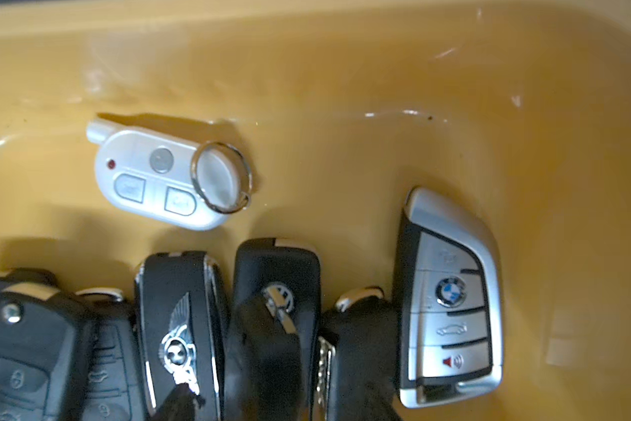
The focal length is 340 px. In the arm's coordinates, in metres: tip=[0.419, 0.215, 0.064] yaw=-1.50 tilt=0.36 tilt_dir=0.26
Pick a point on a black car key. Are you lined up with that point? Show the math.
Black car key: pixel (261, 371)
Spot straight below the gripper: (287, 397)
Offset right in the picture ~ -0.007 m
Offset up in the picture ~ 0.011 m
Picture right, in the arm's axes = (cos(yaw), sin(yaw)) = (cos(-1.50), sin(-1.50)) = (0.071, -0.997)
Picture up, in the arm's axes = (-sin(yaw), cos(yaw)) = (0.997, 0.071)
Move = offset right * picture right + offset up * picture up = -0.007 * (0.071, -0.997) + 0.011 * (0.997, 0.071) = (0.010, 0.008) m
Target = tip + move = (0.419, 0.215) + (0.010, 0.008) = (0.429, 0.223) m
Distance to move = sqrt(0.010**2 + 0.008**2) = 0.013 m
Lined up (within 0.02 m)? 0.013 < 0.02, so yes
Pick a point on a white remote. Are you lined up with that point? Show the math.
White remote: pixel (168, 179)
Spot straight below the gripper: (287, 397)
Offset right in the picture ~ -0.045 m
Offset up in the picture ~ 0.055 m
Picture right, in the arm's axes = (cos(yaw), sin(yaw)) = (cos(-1.50), sin(-1.50)) = (0.071, -0.997)
Picture up, in the arm's axes = (-sin(yaw), cos(yaw)) = (0.997, 0.071)
Move = offset right * picture right + offset up * picture up = -0.045 * (0.071, -0.997) + 0.055 * (0.997, 0.071) = (0.052, 0.049) m
Target = tip + move = (0.419, 0.215) + (0.052, 0.049) = (0.471, 0.264) m
Distance to move = sqrt(0.052**2 + 0.049**2) = 0.071 m
Lined up (within 0.02 m)? 0.071 >= 0.02, so no
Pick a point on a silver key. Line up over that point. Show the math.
Silver key: pixel (449, 299)
Spot straight below the gripper: (287, 397)
Offset right in the picture ~ 0.054 m
Offset up in the picture ~ 0.017 m
Picture right, in the arm's axes = (cos(yaw), sin(yaw)) = (cos(-1.50), sin(-1.50)) = (0.071, -0.997)
Picture up, in the arm's axes = (-sin(yaw), cos(yaw)) = (0.997, 0.071)
Move = offset right * picture right + offset up * picture up = 0.054 * (0.071, -0.997) + 0.017 * (0.997, 0.071) = (0.021, -0.053) m
Target = tip + move = (0.419, 0.215) + (0.021, -0.053) = (0.440, 0.162) m
Distance to move = sqrt(0.021**2 + (-0.053)**2) = 0.057 m
Lined up before moving (within 0.02 m)? 0.057 >= 0.02, so no
